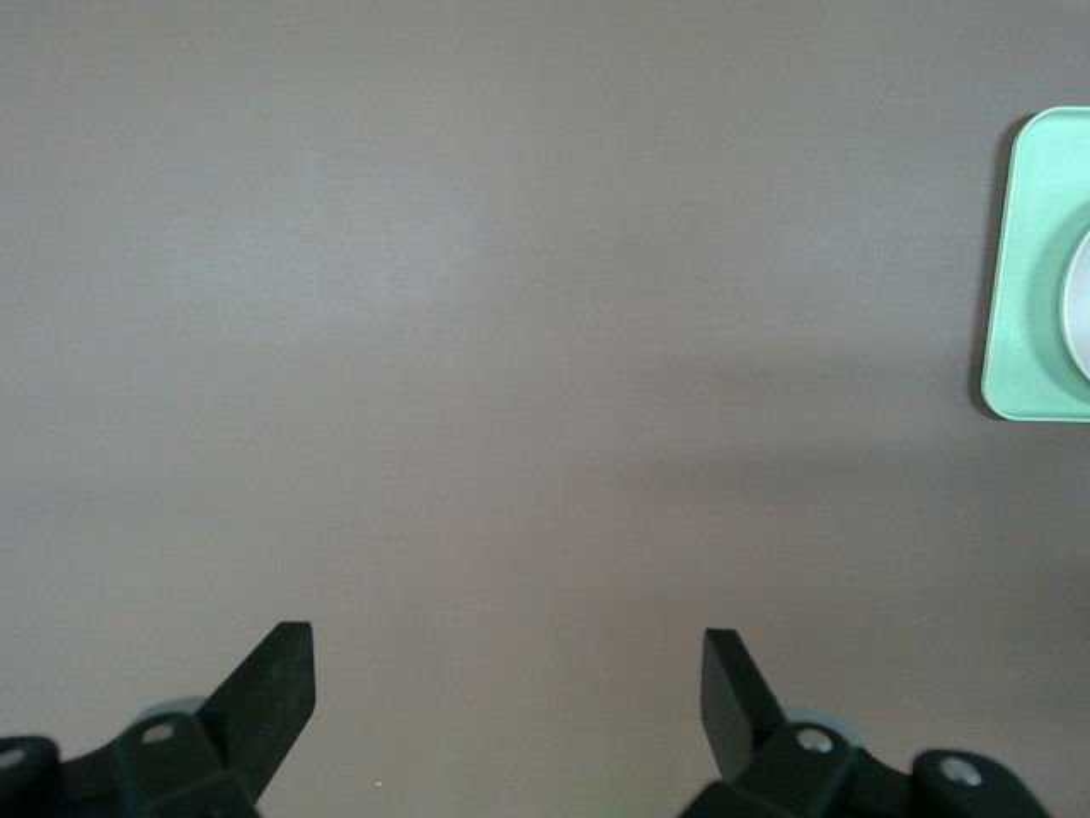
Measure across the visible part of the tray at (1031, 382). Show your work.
Actual size ≈ 26.2 cm
Edge pixels: (1035, 116), (1035, 420)
Apparent size = 420 − 116 = 304 px
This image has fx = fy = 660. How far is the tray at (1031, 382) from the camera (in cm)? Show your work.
Distance = focal length × actual size / apparent size = 660 × 26.2 / 304 = 56.9 cm
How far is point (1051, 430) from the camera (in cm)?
60.0
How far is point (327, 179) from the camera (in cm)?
56.8
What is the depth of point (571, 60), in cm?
55.3
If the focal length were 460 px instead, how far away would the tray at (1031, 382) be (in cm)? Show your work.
Distance = focal length × actual size / apparent size = 460 × 26.2 / 304 = 39.6 cm
